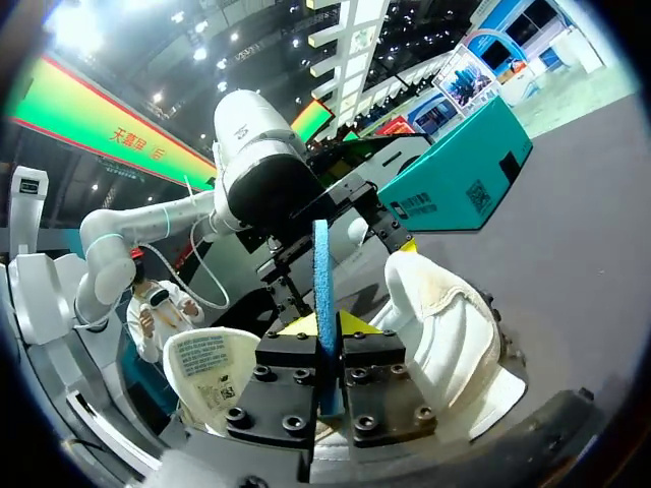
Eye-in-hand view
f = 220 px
> depth of point <465, 293>
A rough figure will do. Reply in plain English.
I'd estimate 9 cm.
> What's nearer the camera in this picture, point <420, 154> or point <413, 208>? Reply in plain English.
Point <413, 208> is closest.
> Taking depth into account, what's the distance between point <413, 208> and point <465, 293>? A rough figure will do. Reply in plain English.
My estimate is 39 cm.
> Quick one: point <390, 367> nearer the lens than point <513, 263>? Write 1 for yes and 0 for no.
1
> Which is closest to the camera between point <442, 104> and point <308, 411>? Reply in plain English.
The closer one is point <308, 411>.
